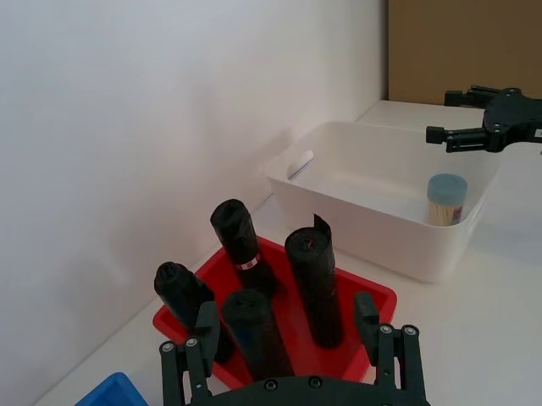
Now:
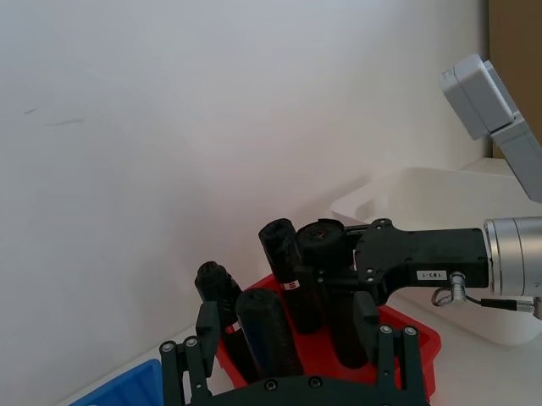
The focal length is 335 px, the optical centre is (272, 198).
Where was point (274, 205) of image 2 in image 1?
[204, 174]
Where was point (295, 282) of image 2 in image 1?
[253, 260]
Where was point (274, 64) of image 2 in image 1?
[190, 14]
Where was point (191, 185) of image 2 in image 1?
[112, 169]
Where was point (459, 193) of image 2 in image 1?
[377, 146]
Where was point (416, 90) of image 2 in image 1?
[328, 37]
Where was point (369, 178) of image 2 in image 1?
[290, 133]
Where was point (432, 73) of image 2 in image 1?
[341, 19]
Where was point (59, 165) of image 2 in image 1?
out of view
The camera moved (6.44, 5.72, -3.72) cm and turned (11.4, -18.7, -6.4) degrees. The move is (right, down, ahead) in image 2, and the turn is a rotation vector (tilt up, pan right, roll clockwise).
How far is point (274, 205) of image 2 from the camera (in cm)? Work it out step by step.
Match in image 1: (204, 174)
Lens distortion: small
Without the rotation = (204, 174) rotated by (-11.4, 18.7, 6.4) degrees = (314, 240)
Shift in x = 314 - 274 = 40 px
Pixels from centre = 314 - 272 = 42 px
Depth = (focal length · move right - pixels from centre · move ahead) / shift = (335 · 6.44 - 42 · (-3.72)) / 40 = (2157.4 - (-156.24)) / 40 = 2313.64 / 40 = 57.8 cm
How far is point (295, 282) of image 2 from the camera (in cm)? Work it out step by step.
Match in image 1: (253, 260)
Lens distortion: small
Without the rotation = (253, 260) rotated by (-11.4, 18.7, 6.4) degrees = (355, 340)
Shift in x = 355 - 295 = 60 px
Pixels from centre = 355 - 272 = 83 px
Depth = (focal length · move right - pixels from centre · move ahead) / shift = (335 · 6.44 - 83 · (-3.72)) / 60 = (2157.4 - (-308.76)) / 60 = 2466.16 / 60 = 41.1 cm
